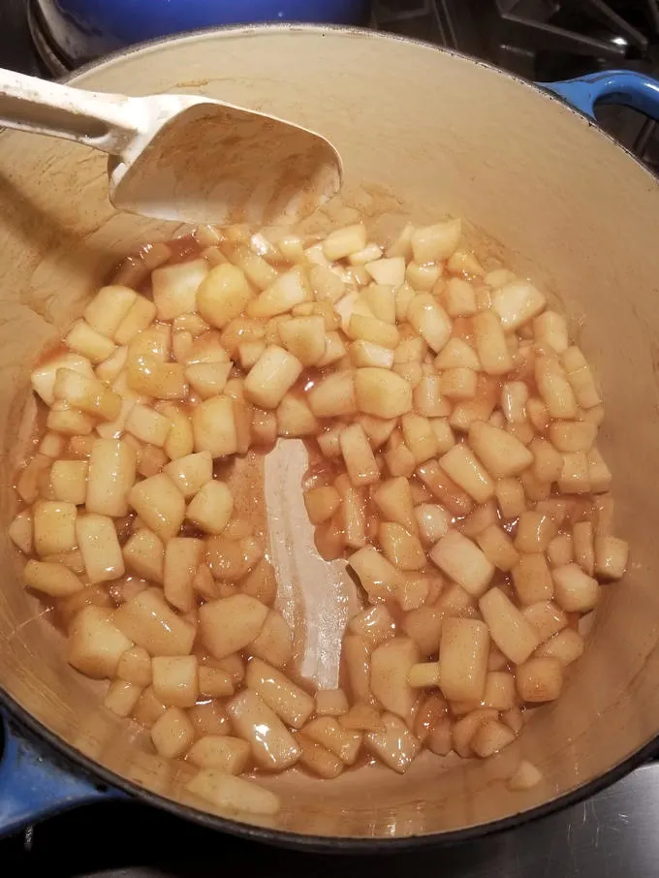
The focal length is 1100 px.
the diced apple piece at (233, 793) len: 3 centimeters
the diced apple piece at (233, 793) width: 1 centimeter
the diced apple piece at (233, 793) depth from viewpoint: 36 centimeters
